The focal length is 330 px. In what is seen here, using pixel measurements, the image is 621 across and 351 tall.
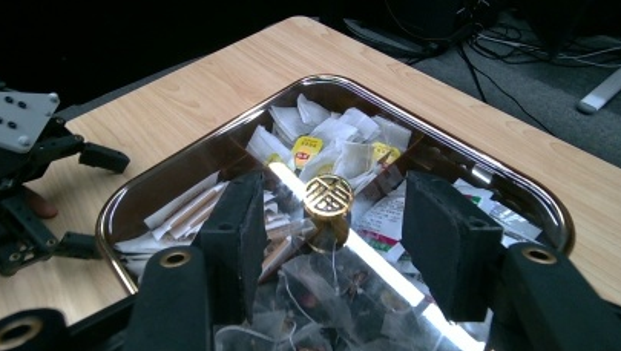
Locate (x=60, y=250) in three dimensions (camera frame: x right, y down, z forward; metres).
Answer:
(-0.186, 0.056, 0.244)

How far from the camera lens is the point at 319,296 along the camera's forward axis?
0.21 metres

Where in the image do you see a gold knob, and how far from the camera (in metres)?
[327, 196], 0.212 metres

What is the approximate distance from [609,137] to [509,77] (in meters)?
0.45

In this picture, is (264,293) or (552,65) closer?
(264,293)

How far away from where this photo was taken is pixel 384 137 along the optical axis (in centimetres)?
30.4

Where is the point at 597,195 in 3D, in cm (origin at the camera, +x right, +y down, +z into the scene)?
(26.7, 1.9, 31.1)

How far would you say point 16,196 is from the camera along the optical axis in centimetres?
24.1

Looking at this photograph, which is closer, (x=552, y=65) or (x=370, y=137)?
(x=370, y=137)

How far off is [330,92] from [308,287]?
20.1cm

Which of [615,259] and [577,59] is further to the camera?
[577,59]

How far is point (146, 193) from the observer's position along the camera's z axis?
254 mm

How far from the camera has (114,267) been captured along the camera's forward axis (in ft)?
0.68

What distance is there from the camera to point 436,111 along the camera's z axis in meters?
0.39

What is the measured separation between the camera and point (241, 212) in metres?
0.08

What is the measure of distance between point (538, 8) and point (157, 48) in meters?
1.60

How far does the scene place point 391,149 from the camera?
0.30 metres

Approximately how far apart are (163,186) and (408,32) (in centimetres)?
149.0
